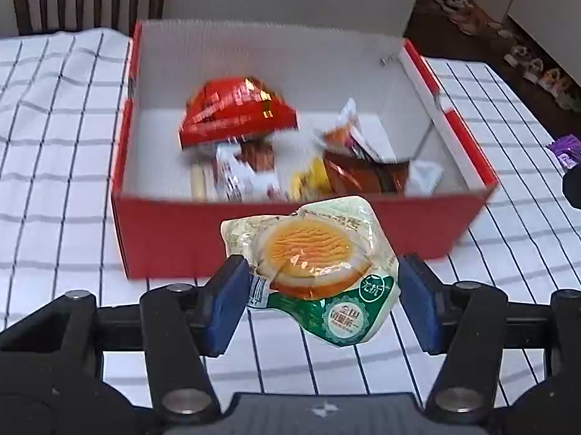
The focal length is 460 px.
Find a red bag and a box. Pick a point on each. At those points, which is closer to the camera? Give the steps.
Red bag: pixel (234, 108), depth ≈ 39.6 cm
Box: pixel (168, 233), depth ≈ 28.1 cm
Compare the depths: 28.1 < 39.6
Closer: box
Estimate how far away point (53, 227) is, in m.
0.332
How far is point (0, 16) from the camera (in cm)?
97.9
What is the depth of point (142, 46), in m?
0.399
